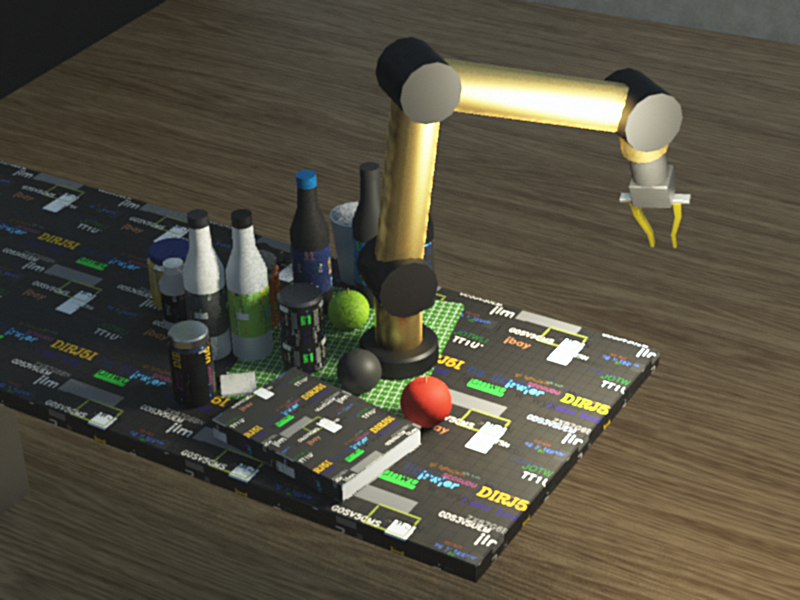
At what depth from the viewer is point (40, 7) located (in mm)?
5324

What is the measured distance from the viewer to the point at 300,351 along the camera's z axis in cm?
239.6

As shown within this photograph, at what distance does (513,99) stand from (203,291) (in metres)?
0.53

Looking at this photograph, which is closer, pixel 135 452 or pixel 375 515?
pixel 375 515

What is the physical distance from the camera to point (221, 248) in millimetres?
2749

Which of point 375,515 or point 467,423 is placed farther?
point 467,423

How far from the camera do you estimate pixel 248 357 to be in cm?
245.6

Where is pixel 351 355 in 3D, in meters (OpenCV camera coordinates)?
(-0.069, 0.079, 2.349)

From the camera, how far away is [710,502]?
343.2 centimetres

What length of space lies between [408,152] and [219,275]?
0.35 metres

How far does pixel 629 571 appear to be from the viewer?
3256 millimetres

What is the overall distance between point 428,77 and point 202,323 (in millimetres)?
479

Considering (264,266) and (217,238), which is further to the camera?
(217,238)

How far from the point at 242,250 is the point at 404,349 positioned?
0.898ft

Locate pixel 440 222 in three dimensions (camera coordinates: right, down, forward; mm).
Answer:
(110, -210, 4487)

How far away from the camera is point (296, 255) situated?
2.51 metres

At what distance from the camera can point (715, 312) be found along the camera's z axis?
406.1 centimetres

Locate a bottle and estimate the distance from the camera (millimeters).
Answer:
(248, 293), 2398 millimeters
